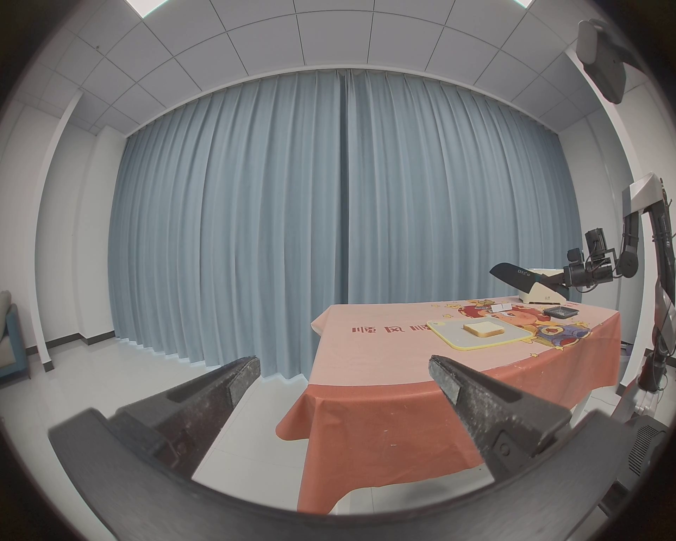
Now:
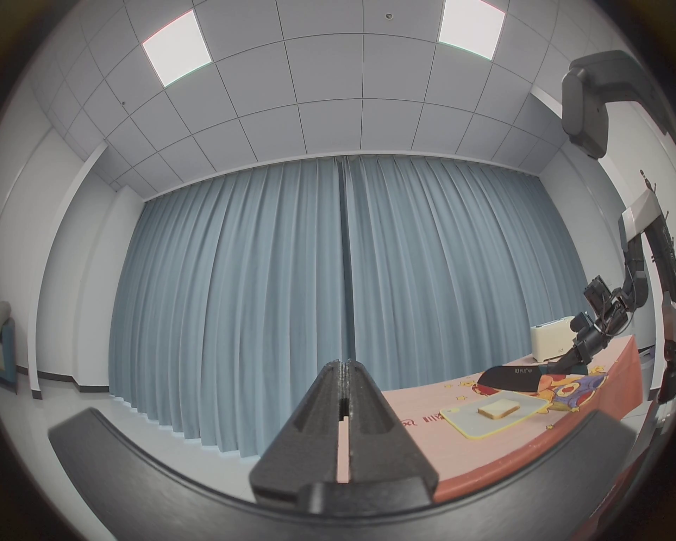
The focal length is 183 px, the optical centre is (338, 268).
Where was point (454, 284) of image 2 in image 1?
[452, 215]
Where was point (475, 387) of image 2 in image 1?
[461, 310]
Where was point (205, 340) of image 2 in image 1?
[202, 264]
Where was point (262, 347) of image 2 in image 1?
[258, 266]
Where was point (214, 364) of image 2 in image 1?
[212, 286]
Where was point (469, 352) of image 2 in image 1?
[457, 283]
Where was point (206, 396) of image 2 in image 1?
[206, 319]
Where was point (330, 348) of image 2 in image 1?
[324, 265]
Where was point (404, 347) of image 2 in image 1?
[396, 269]
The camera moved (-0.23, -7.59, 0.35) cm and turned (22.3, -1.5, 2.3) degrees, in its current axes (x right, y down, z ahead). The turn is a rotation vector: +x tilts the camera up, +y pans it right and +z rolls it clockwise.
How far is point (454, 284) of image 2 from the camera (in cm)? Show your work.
In image 1: (452, 215)
Lens distortion: too large to triangulate
Depth ≈ 129.4 cm
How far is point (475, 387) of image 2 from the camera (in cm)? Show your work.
In image 1: (461, 310)
Lens distortion: too large to triangulate
Depth ≈ 49.0 cm
